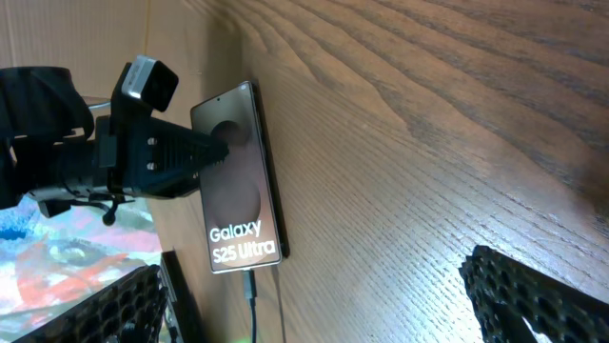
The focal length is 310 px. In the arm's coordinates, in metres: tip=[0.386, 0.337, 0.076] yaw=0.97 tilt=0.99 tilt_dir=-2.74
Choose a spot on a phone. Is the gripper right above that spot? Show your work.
Phone: at (242, 230)
Going straight down, the gripper lands at: (441, 249)
Offset right in the image ≈ -0.173 m
Offset up in the image ≈ -0.012 m (measured parallel to the ground, though from here the point appears above the landing spot)
Image right, in the arm's axes = (cos(yaw), sin(yaw)) = (cos(0.97), sin(0.97)) = (0.565, 0.825)
Image up, in the arm's axes = (-sin(yaw), cos(yaw)) = (-0.825, 0.565)
Move = offset right × image right + offset up × image up = -0.173 × (0.565, 0.825) + (-0.012) × (-0.825, 0.565) = (-0.088, -0.150) m
Goal = tip + move = (0.386, 0.337) + (-0.088, -0.150) = (0.298, 0.187) m
Distance to move = √((-0.088)² + (-0.150)²) = 0.174 m
Lined up (within 0.02 m)? 0.174 ≥ 0.02, so no
